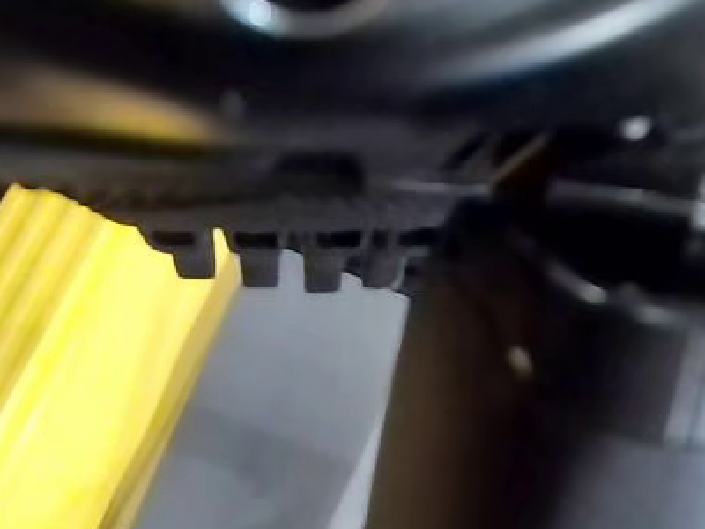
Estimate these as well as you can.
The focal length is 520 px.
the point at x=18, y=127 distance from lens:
5 centimeters.
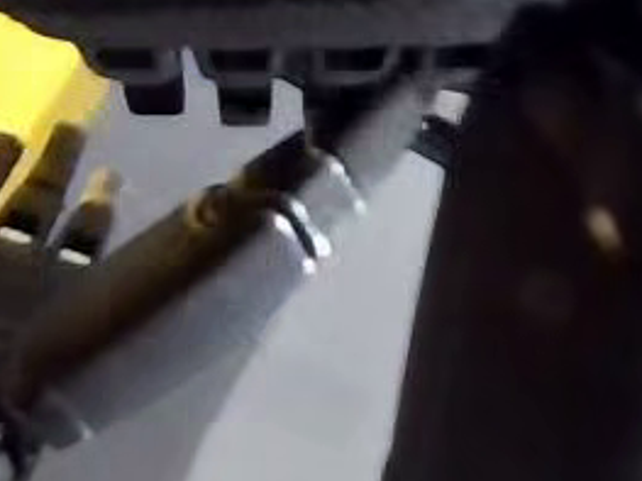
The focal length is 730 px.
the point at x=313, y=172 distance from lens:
15 centimeters.
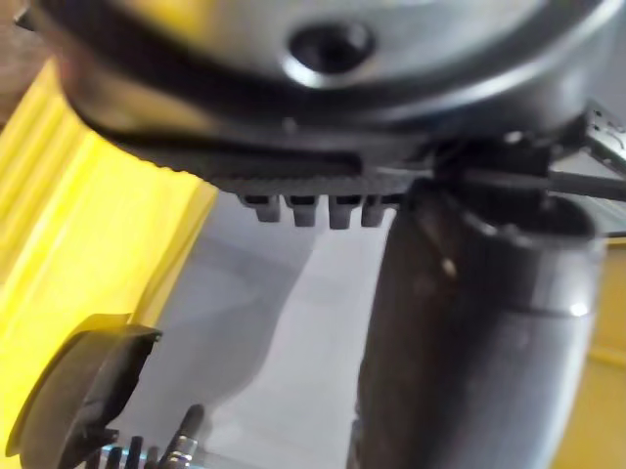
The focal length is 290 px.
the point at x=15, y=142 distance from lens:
16 centimeters.
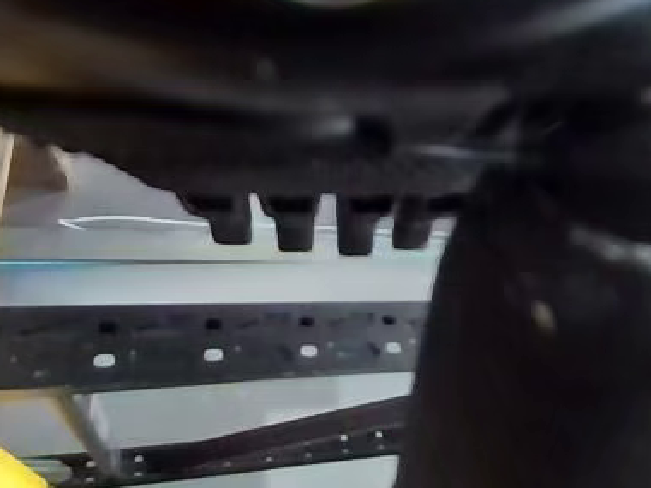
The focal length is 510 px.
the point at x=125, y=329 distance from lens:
30 centimeters.
